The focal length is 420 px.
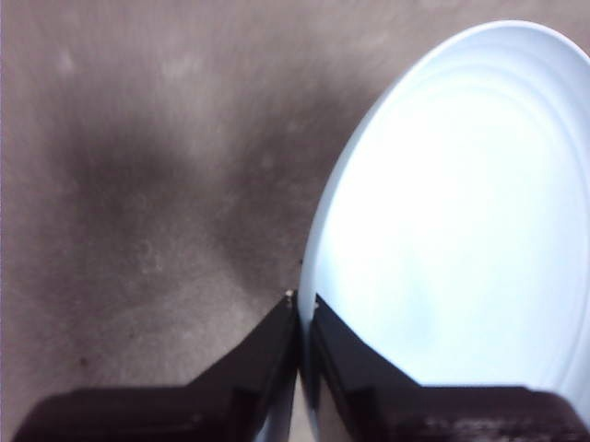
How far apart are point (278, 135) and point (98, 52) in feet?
0.454

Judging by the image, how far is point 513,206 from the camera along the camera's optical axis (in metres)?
0.199

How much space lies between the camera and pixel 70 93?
283mm

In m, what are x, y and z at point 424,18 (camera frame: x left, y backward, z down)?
(-0.114, -0.393, -0.190)

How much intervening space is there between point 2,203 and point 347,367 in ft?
0.844

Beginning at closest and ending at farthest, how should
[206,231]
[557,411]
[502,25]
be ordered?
[557,411] < [502,25] < [206,231]

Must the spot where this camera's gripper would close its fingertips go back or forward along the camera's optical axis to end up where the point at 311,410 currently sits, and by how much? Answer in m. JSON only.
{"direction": "back", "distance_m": 0.019}

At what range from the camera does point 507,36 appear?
158mm

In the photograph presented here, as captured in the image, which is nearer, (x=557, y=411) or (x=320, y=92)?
(x=557, y=411)

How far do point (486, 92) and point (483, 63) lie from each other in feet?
0.043

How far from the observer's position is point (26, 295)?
24.3cm

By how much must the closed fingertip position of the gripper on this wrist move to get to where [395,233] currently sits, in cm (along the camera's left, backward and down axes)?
(-3.7, -3.0, -2.2)

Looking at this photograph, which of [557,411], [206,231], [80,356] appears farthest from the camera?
[206,231]

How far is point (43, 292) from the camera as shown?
0.246 m

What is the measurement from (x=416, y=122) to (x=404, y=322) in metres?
0.079

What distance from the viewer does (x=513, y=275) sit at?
20.3 cm

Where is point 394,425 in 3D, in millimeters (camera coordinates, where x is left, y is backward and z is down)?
(-11, -52, 25)

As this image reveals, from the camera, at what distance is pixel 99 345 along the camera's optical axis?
247mm

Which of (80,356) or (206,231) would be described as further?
(206,231)

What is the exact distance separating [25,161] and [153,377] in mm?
156

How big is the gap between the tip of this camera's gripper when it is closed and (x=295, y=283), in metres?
0.154

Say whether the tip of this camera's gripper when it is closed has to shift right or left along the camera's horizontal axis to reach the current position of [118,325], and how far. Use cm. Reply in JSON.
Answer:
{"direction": "left", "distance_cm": 11.0}

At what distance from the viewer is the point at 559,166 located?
0.684 feet

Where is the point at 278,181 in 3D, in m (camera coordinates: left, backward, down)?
(0.017, -0.305, -0.029)

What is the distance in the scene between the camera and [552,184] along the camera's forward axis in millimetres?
209

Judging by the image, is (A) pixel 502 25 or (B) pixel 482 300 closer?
(A) pixel 502 25

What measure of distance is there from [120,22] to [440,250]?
0.915 ft
